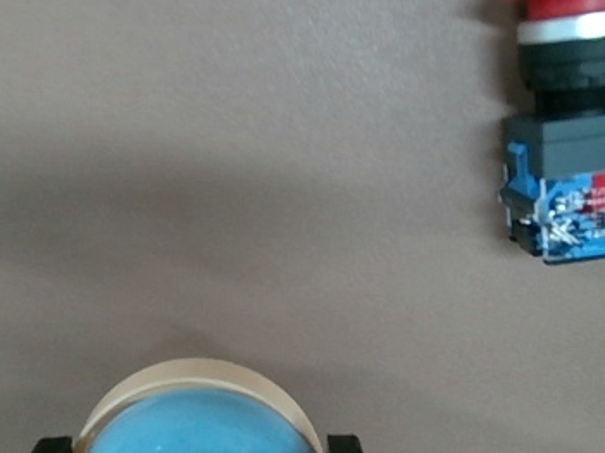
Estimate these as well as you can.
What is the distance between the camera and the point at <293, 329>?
About 21.4 cm.

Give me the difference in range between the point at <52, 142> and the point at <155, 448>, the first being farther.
About 6.5 cm.

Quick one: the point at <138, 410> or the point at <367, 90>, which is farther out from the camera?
The point at <367, 90>.

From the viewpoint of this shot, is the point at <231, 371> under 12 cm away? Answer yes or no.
No.

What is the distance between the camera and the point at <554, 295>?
About 21.7 cm.

